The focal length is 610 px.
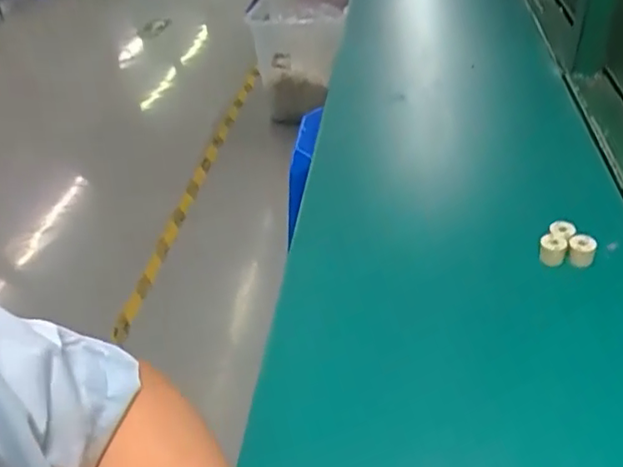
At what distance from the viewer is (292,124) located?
2111mm

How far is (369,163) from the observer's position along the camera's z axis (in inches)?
30.33

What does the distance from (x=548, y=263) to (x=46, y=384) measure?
1.263 ft

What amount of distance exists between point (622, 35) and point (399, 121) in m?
0.295

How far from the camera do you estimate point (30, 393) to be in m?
0.262

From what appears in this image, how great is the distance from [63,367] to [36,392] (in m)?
0.017

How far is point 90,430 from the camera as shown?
11.05 inches

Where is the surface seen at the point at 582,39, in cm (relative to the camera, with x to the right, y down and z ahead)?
(32.4, -23.2, 72.7)

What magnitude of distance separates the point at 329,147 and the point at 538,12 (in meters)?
0.448

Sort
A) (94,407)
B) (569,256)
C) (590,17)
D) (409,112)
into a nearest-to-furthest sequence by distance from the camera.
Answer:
(94,407) → (569,256) → (590,17) → (409,112)

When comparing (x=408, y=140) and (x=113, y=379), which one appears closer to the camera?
(x=113, y=379)

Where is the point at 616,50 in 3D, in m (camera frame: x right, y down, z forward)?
(0.381, -0.229, 0.758)

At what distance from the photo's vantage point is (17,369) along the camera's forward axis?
25.5 centimetres

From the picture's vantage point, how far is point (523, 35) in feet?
2.925

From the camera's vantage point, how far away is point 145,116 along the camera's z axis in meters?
2.549

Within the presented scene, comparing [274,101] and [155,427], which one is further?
[274,101]

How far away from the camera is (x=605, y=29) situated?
0.727m

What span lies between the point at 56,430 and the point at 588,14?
704 millimetres

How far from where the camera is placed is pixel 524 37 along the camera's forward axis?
0.887 m

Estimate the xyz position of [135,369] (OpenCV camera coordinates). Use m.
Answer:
(-0.095, 0.073, 0.327)

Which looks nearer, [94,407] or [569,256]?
[94,407]

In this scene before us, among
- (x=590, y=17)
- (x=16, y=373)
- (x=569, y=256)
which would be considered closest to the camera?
(x=16, y=373)
